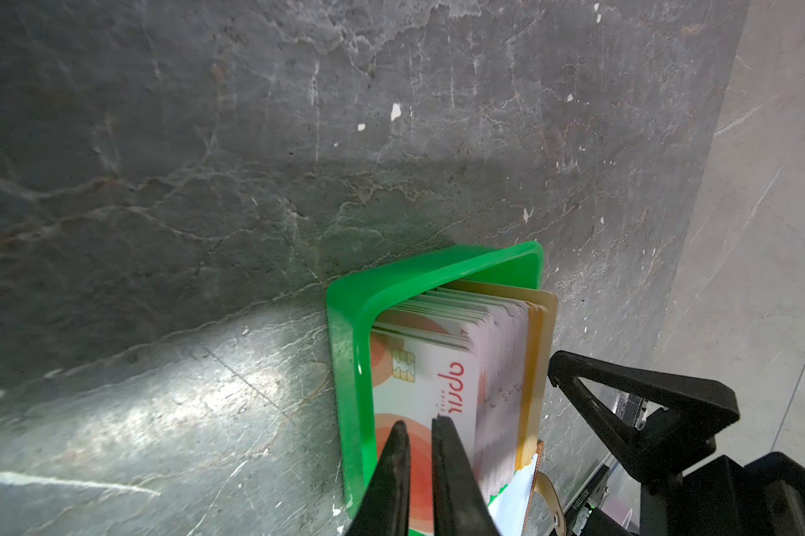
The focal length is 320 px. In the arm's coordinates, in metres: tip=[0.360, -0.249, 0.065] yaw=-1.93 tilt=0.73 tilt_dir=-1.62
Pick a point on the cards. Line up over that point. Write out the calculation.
Cards: pixel (427, 378)
Spot straight below the gripper: (370, 395)
Error right in the picture ≈ 0.013 m
Error up in the picture ≈ 0.007 m
Picture right, in the arm's axes = (cos(yaw), sin(yaw)) = (cos(-1.93), sin(-1.93)) = (-0.352, -0.936)
Picture up, in the arm's axes = (-sin(yaw), cos(yaw)) = (0.936, -0.352)
Move = error right × picture right + error up × picture up = 0.013 × (-0.352, -0.936) + 0.007 × (0.936, -0.352) = (0.002, -0.015) m
Target = tip + move = (0.360, -0.249) + (0.002, -0.015) = (0.362, -0.264) m
Distance to move = √(0.002² + (-0.015)²) = 0.015 m
Already lined up (within 0.02 m)? 0.015 < 0.02, so yes
